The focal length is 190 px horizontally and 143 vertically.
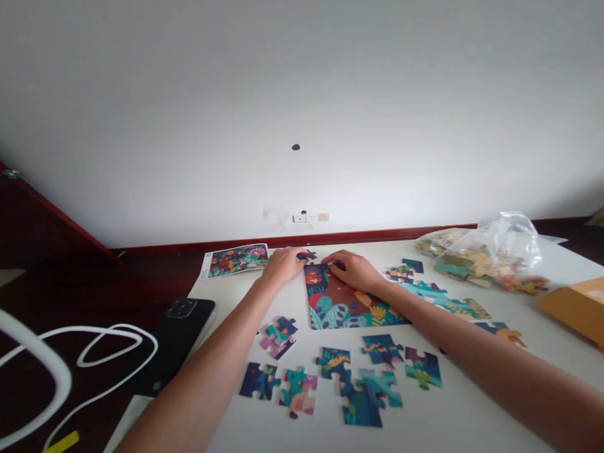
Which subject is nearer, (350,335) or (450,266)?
(350,335)

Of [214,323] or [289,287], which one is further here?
[289,287]

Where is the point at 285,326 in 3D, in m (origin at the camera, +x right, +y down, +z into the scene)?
(-0.031, 0.239, 0.352)

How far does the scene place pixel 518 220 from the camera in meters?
0.390

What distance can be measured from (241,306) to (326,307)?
0.538 feet

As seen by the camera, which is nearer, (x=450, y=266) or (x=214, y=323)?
(x=214, y=323)

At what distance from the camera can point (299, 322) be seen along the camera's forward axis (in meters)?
0.359

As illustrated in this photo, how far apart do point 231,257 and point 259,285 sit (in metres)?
0.211

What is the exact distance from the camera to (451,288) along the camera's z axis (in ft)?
1.349

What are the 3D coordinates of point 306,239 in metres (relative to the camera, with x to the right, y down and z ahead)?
(0.034, 0.167, 1.822)

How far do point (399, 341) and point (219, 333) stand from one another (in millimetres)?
287

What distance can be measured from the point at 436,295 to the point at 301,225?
3.641 feet

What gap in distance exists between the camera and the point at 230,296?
416mm

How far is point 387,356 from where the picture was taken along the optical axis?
1.005 ft

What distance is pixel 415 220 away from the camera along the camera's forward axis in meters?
1.497

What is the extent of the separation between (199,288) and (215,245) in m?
1.440

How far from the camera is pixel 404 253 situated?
0.508m

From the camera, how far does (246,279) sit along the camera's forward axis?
46.4 centimetres

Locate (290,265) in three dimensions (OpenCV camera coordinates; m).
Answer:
(-0.025, 0.112, 0.416)

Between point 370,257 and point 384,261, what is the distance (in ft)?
0.116

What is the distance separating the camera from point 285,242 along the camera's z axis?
1.796 meters
